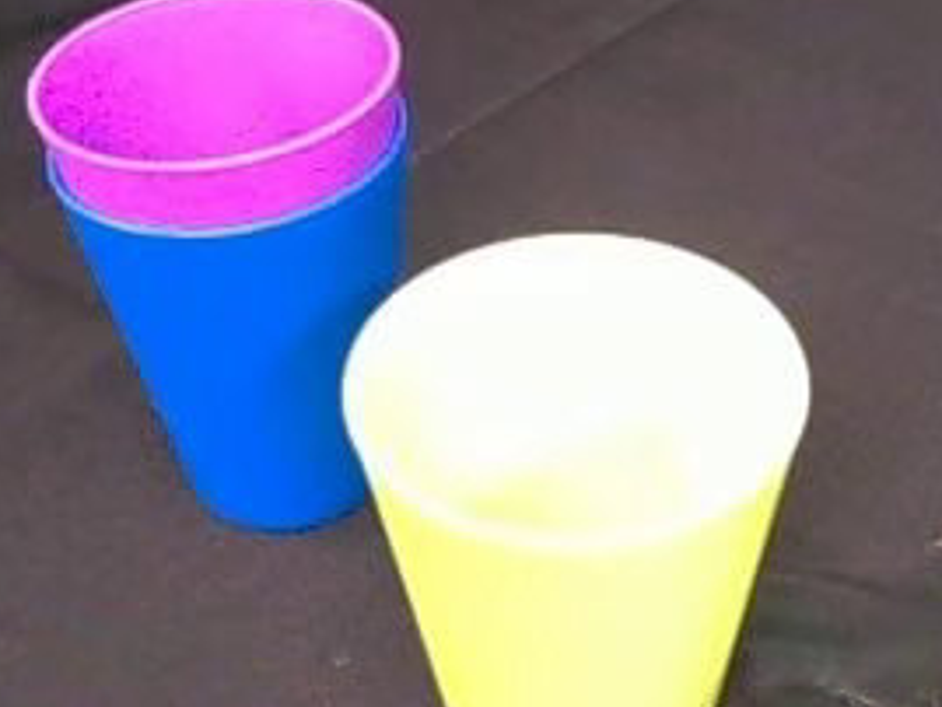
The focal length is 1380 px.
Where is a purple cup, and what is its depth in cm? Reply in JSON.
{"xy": [215, 103], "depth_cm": 26.9}
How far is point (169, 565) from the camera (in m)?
0.277
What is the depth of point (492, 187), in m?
0.373
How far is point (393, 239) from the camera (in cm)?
24.9
